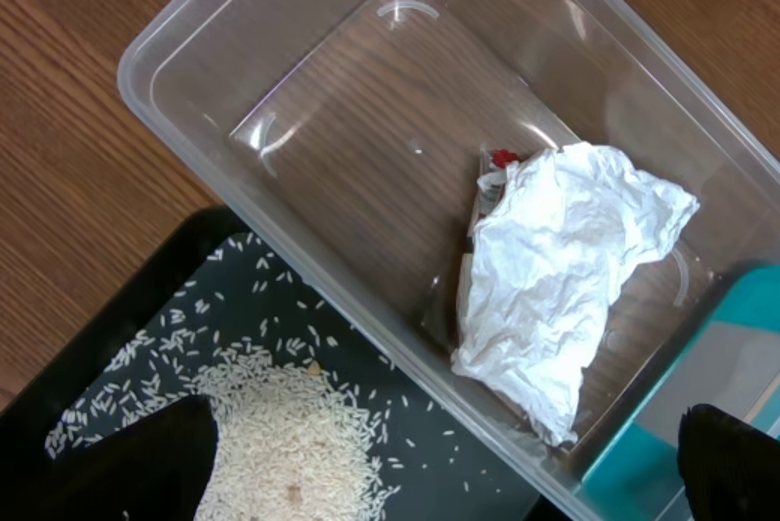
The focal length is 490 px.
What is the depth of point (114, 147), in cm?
28.1
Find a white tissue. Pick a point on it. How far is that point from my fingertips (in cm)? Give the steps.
Where the fingertips would meet: at (444, 425), depth: about 9.5 cm
White tissue: at (587, 219), depth: about 27.5 cm
Forward = object depth - fingertip depth = 27.5 - 9.5 = 18.0 cm
Right of the fingertips: about 7.9 cm
Down from the fingertips: about -5.2 cm
Distance = sqrt(forward^2 + right^2 + down^2) = sqrt(18.0^2 + 7.9^2 + (-5.2)^2) = 20.3 cm
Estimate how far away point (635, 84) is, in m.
0.251
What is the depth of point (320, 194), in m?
0.297
